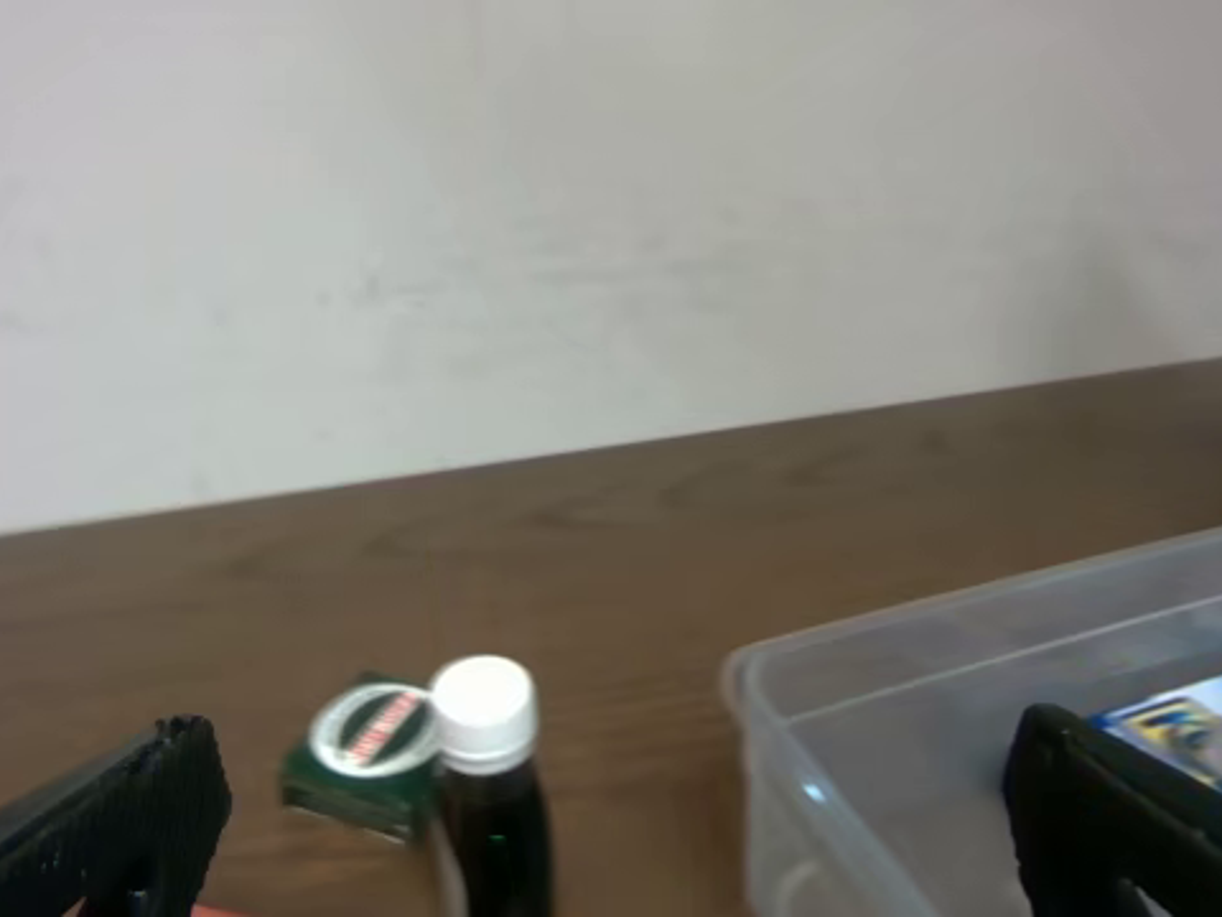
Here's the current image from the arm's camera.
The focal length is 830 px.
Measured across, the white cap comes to 2.7 centimetres.
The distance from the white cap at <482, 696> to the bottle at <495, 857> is 4.9 centimetres.
